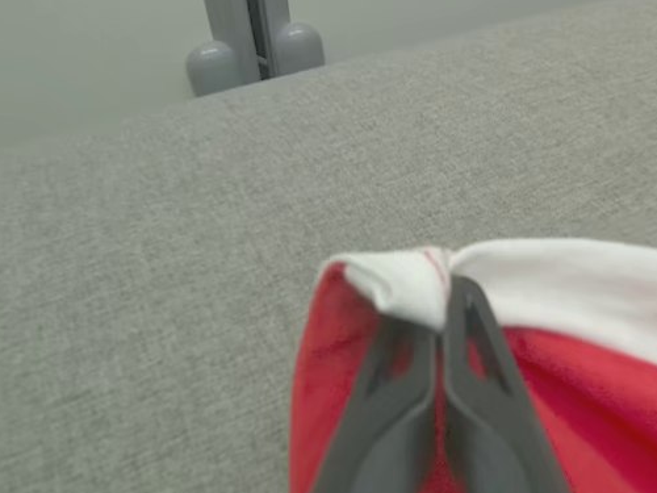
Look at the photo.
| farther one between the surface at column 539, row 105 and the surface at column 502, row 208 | surface at column 539, row 105 |
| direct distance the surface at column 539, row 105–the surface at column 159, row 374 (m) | 0.142 |
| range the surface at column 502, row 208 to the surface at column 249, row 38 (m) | 0.406 |
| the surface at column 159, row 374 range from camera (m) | 0.147 |
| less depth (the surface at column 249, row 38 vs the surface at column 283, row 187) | surface at column 283, row 187 |
